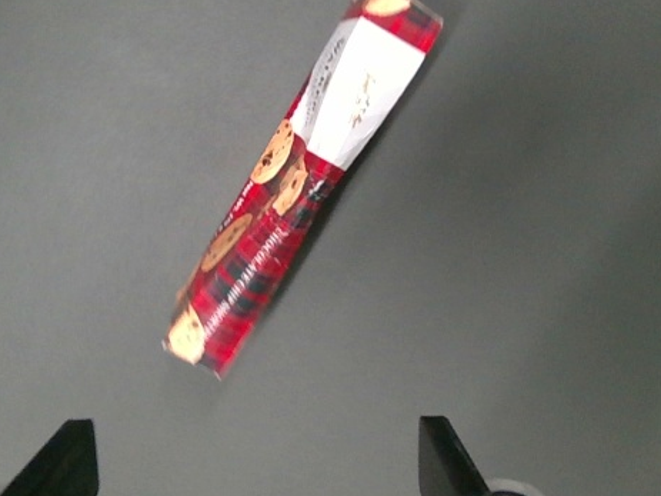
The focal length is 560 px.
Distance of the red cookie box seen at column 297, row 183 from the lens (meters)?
0.305 meters
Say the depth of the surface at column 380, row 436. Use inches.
16.7 inches
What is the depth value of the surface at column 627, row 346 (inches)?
16.5 inches
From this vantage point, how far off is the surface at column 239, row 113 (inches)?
14.1 inches
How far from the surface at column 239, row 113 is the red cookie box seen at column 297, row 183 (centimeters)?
8.5 centimeters
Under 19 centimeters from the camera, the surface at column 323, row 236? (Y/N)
N
